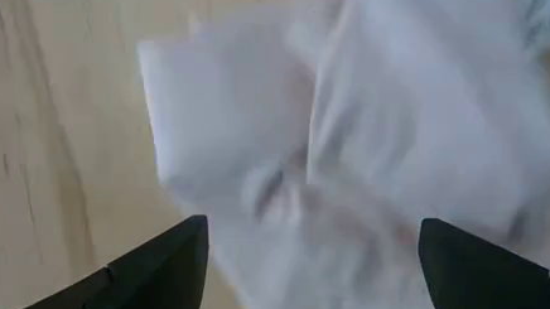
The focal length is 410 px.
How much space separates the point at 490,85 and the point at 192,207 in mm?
102

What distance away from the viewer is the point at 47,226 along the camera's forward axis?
15.0 cm

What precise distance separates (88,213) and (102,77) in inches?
1.99

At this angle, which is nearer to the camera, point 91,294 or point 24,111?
point 91,294

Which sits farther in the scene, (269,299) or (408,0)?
(269,299)

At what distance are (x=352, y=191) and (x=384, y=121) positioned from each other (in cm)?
2.5

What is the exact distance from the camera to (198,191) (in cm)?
14.2

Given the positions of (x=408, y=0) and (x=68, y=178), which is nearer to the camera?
(x=408, y=0)

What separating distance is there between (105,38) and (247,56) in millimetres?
53

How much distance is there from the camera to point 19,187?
0.483 feet

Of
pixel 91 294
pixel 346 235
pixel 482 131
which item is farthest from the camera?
pixel 346 235

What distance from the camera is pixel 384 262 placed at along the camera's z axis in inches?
5.96

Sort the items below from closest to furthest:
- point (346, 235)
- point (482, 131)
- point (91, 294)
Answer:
point (91, 294)
point (482, 131)
point (346, 235)

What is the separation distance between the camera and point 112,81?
15.0cm

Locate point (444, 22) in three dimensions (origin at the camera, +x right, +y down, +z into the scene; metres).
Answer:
(0.049, -0.038, 0.118)

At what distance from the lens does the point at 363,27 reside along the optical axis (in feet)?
0.401

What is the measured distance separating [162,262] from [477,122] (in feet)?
0.282

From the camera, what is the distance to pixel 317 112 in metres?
0.126

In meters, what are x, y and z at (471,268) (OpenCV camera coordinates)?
(0.040, 0.023, 0.081)

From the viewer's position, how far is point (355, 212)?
136 millimetres

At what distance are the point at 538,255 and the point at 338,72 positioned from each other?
0.112m

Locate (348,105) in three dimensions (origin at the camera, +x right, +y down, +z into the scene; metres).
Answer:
(0.022, -0.015, 0.123)

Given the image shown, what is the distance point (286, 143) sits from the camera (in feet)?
0.460
